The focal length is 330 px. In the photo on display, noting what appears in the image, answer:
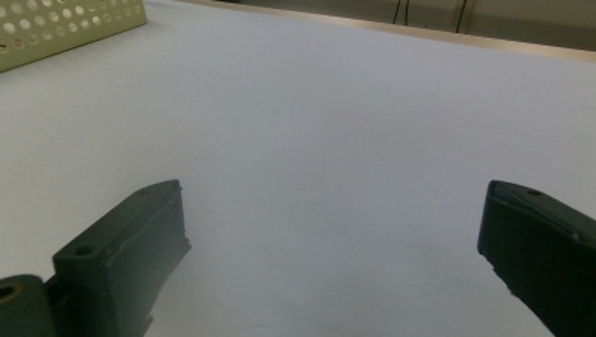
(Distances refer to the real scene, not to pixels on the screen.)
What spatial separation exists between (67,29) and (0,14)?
59 mm

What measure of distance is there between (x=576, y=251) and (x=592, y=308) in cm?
1.1

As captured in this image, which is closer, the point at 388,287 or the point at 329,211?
the point at 388,287

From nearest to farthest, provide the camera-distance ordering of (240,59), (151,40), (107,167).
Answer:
(107,167) < (240,59) < (151,40)

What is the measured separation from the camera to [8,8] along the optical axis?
32.6 centimetres

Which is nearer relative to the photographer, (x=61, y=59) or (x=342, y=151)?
(x=342, y=151)

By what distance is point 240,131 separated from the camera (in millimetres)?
245

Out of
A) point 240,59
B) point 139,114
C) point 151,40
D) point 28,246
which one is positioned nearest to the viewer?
point 28,246

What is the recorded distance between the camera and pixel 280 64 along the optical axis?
335 millimetres

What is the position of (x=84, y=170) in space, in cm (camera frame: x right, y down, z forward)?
(-14.1, 0.2, 21.7)

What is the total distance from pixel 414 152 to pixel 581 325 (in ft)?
0.52

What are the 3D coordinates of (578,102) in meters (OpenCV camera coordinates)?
(0.224, -0.053, 0.260)

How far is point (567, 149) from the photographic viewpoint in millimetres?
216

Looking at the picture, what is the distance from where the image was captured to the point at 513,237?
85 millimetres

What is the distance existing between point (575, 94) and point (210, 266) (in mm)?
311

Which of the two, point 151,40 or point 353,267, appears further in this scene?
point 151,40

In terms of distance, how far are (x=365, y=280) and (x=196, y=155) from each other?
0.14 meters

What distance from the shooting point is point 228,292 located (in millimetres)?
148

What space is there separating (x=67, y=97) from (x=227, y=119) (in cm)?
15.9

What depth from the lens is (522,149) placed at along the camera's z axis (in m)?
0.22

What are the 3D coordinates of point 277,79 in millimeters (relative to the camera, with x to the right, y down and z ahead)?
(-19, -83, 309)

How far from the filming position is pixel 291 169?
210mm

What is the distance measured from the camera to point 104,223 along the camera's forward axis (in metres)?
0.07
